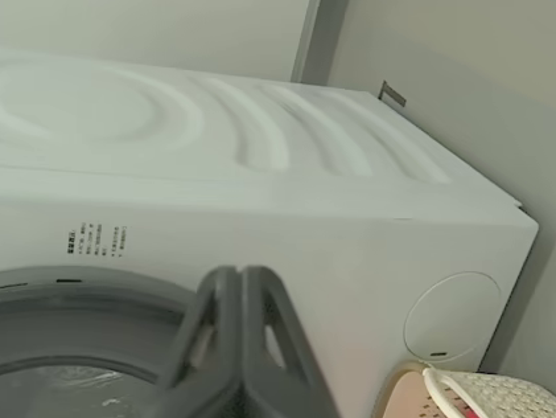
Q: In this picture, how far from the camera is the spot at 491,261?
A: 60.6 cm
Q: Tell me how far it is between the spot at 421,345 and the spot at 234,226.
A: 23.0 cm
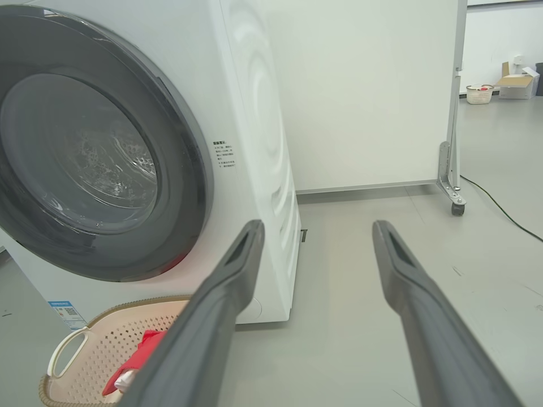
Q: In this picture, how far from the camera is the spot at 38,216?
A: 52.3 cm
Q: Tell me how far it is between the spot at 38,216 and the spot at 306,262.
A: 62.6 cm
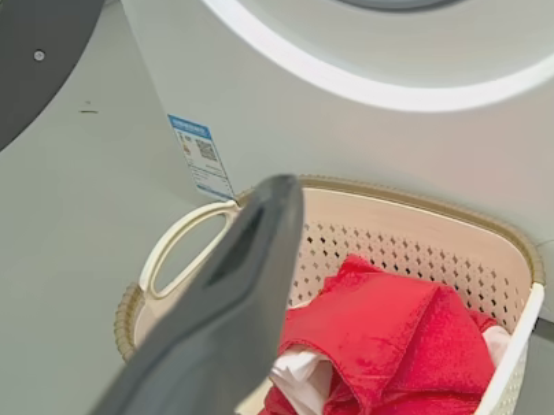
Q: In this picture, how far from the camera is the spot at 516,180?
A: 47.5 cm
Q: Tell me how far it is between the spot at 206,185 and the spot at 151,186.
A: 17.0 cm
